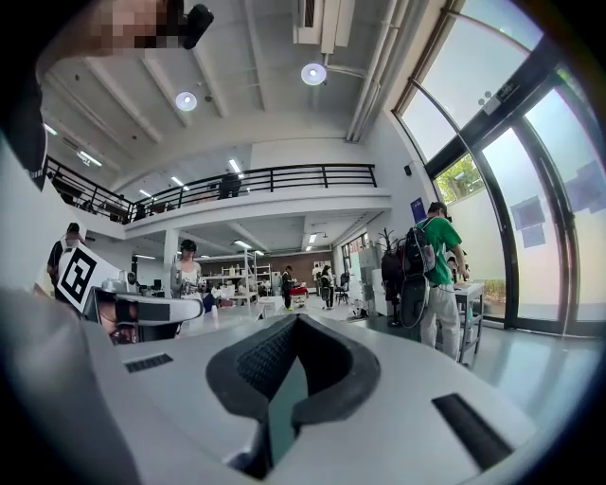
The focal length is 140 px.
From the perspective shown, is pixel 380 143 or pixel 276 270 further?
pixel 276 270

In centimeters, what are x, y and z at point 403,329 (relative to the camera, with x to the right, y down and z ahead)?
(170.7, 137.6, 182.7)

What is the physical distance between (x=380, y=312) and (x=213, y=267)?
6.004 meters

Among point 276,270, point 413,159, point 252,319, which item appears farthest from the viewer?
point 276,270

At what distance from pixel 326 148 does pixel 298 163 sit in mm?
993

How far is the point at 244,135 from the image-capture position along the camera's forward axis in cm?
346.7

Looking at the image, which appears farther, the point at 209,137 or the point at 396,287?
the point at 209,137

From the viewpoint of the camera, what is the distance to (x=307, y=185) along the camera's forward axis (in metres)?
3.257

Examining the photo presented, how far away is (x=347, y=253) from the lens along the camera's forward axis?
6099 mm

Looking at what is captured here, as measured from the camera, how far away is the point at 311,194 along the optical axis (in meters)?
2.913

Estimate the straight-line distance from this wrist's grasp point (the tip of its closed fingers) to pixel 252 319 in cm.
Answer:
140.1

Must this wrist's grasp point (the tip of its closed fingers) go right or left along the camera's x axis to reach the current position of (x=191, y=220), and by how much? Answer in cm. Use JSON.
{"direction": "left", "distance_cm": 248.8}

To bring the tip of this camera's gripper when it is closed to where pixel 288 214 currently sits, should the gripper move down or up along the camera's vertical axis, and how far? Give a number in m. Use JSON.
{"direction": "up", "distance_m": 0.695}

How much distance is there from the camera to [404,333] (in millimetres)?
1675

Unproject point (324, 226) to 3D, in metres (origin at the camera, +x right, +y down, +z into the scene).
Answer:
(0.872, -0.634, 4.924)

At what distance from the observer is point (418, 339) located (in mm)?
1391

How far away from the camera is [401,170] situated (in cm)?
236.8

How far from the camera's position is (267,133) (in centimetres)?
348.7

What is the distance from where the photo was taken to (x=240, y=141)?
3.497m

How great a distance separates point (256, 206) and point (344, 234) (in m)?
4.153

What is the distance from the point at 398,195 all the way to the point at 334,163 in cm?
177.0

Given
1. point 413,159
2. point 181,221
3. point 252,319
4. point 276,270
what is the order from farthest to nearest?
point 276,270 → point 181,221 → point 413,159 → point 252,319

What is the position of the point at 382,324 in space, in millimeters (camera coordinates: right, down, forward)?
(1550, 1489, 2259)

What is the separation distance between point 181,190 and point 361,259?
5511mm

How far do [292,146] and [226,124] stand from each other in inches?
85.03

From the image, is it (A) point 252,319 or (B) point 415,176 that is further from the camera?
(B) point 415,176

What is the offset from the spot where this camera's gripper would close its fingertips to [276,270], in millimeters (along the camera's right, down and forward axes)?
(-1009, 1104, 6273)
